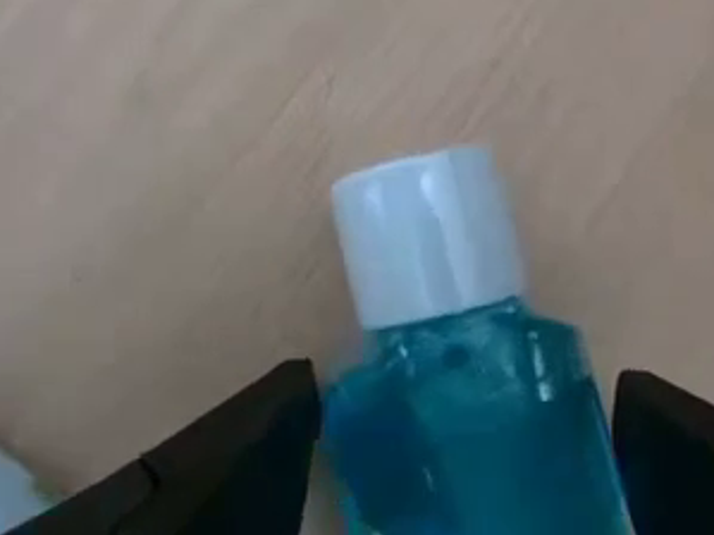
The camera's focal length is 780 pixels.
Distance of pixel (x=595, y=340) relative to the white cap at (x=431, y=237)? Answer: 31 millimeters.
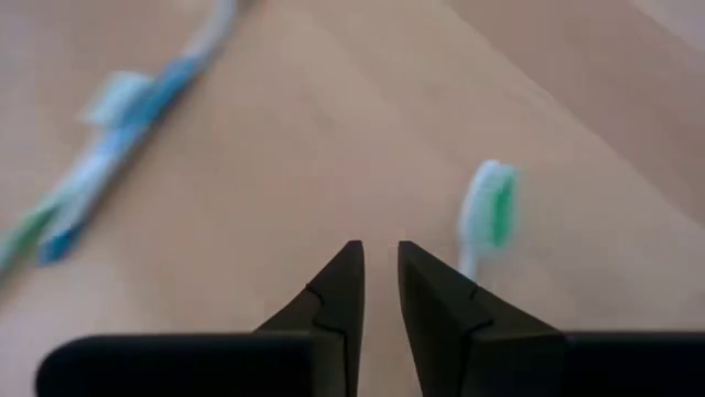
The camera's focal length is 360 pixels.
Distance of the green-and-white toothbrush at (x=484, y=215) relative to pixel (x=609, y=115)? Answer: 60 millimeters.
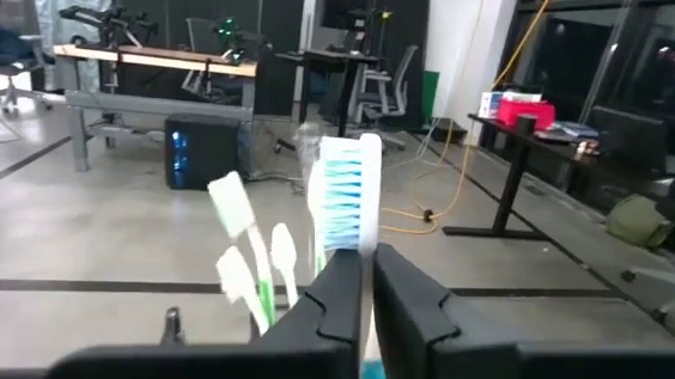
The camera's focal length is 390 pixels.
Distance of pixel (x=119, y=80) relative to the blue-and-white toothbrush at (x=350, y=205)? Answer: 2975 millimeters.
